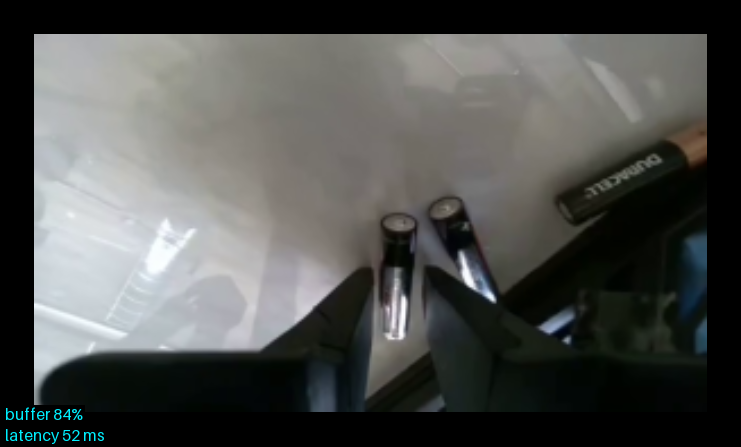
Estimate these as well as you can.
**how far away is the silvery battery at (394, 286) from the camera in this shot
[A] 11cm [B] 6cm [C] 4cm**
A

